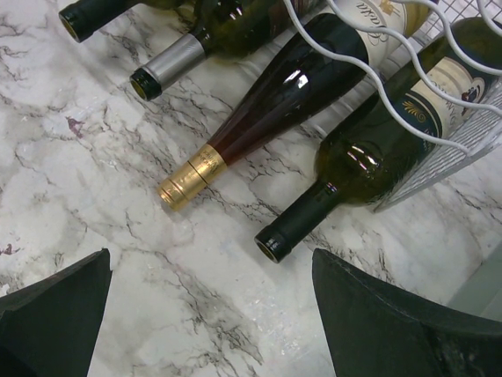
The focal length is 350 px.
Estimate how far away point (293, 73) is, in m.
0.304
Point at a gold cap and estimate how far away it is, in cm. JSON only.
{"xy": [198, 172], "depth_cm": 29.9}
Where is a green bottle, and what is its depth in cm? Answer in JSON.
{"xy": [231, 28], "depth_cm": 31.0}
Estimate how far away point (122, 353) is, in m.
0.296
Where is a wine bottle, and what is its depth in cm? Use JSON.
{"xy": [370, 153], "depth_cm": 27.9}
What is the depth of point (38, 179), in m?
0.328
